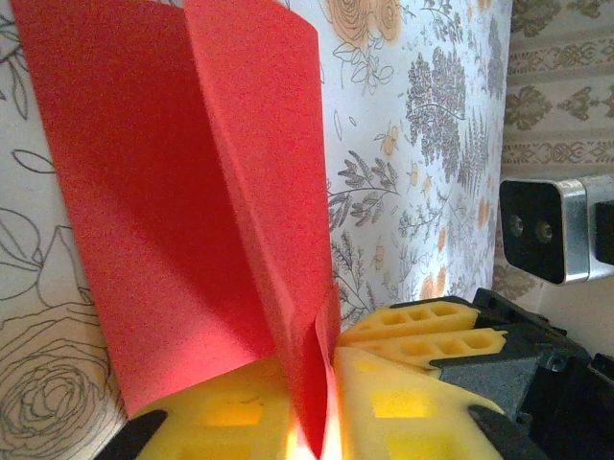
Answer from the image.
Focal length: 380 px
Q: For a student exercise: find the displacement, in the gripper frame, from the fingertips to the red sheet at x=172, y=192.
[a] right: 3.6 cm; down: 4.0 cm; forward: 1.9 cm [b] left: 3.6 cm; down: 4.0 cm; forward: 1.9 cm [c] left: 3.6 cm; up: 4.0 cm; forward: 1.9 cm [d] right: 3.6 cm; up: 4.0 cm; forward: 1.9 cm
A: c
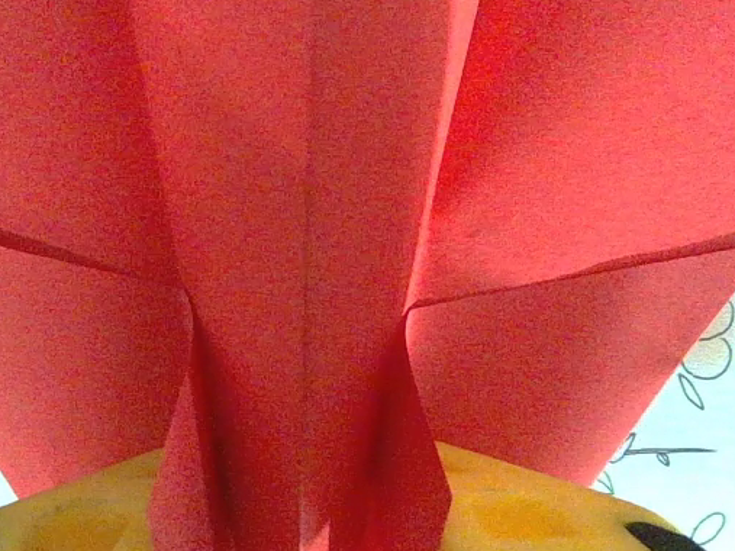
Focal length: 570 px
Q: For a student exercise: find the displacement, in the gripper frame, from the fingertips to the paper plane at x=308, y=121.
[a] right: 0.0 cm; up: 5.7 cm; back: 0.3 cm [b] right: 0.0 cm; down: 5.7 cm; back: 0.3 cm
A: a
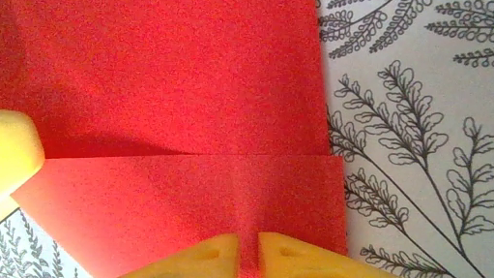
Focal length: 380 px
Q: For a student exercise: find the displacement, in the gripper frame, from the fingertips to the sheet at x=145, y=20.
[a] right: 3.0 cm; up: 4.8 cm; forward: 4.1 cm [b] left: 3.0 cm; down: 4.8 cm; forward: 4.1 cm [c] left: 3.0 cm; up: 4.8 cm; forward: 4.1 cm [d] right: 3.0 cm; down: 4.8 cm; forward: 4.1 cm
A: c
